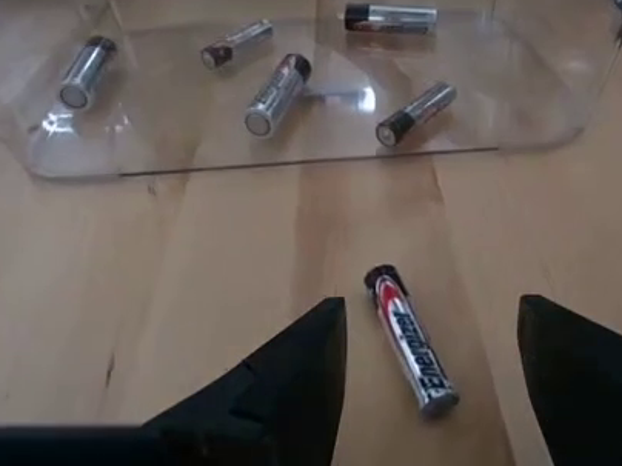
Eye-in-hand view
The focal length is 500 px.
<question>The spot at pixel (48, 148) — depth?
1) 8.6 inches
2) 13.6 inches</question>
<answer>1) 8.6 inches</answer>
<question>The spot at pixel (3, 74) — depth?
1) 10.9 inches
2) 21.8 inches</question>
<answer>1) 10.9 inches</answer>
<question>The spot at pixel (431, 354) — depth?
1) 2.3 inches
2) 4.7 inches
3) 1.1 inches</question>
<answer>2) 4.7 inches</answer>
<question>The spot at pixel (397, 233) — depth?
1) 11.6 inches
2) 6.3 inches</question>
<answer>2) 6.3 inches</answer>
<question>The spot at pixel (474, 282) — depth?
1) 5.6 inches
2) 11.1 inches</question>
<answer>1) 5.6 inches</answer>
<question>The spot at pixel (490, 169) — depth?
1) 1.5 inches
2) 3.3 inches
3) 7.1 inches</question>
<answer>3) 7.1 inches</answer>
